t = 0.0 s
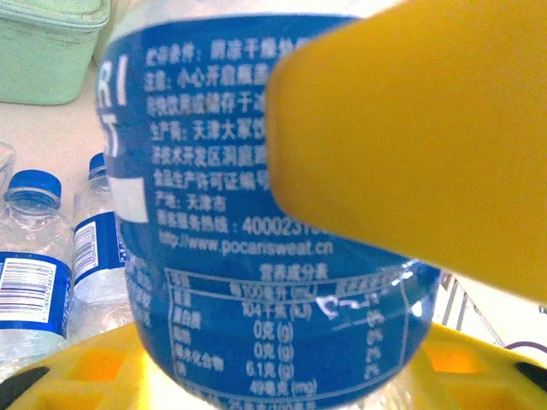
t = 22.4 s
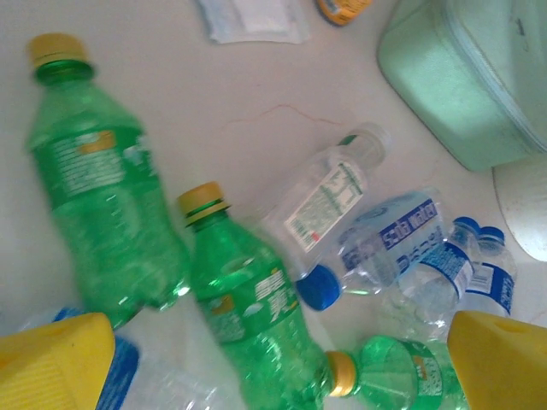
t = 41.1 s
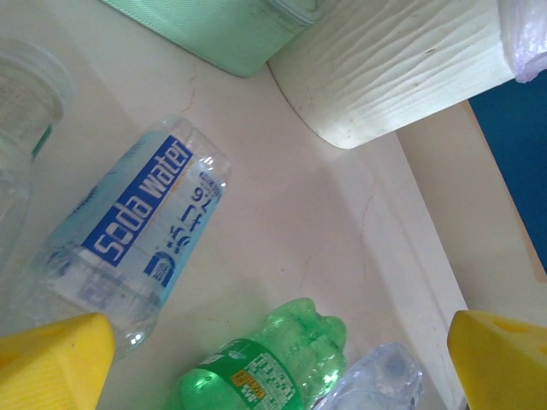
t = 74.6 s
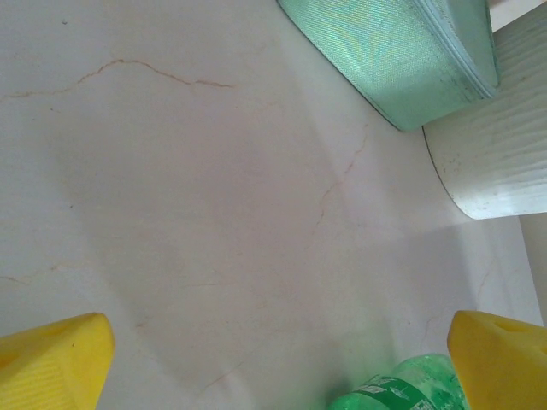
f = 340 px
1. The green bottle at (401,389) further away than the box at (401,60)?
no
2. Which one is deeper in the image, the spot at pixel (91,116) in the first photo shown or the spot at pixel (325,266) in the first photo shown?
Of the spot at pixel (325,266) in the first photo shown and the spot at pixel (91,116) in the first photo shown, the one with the larger depth is the spot at pixel (91,116) in the first photo shown.
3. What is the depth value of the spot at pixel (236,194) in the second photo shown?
The distance between the lens and the spot at pixel (236,194) in the second photo shown is 26.4 centimetres.
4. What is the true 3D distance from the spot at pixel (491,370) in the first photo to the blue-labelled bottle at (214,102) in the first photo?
The direct distance between the spot at pixel (491,370) in the first photo and the blue-labelled bottle at (214,102) in the first photo works out to 6.8 centimetres.
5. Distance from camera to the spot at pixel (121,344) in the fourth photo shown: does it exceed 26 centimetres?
no
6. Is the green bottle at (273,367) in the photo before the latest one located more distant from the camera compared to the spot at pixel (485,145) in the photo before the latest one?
no
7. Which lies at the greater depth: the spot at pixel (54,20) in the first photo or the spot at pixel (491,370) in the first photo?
When the spot at pixel (54,20) in the first photo and the spot at pixel (491,370) in the first photo are compared by camera distance, the farther is the spot at pixel (54,20) in the first photo.
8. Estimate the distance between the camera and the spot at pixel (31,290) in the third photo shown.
The spot at pixel (31,290) in the third photo shown sits 12.0 centimetres from the camera.
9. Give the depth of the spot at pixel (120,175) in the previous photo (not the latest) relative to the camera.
The spot at pixel (120,175) in the previous photo (not the latest) is at a depth of 15.5 centimetres.
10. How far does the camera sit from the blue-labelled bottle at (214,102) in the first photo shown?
The estimated depth of the blue-labelled bottle at (214,102) in the first photo shown from the camera is 5.0 centimetres.
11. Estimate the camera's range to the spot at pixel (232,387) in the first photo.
The range from the camera to the spot at pixel (232,387) in the first photo is 5.5 centimetres.
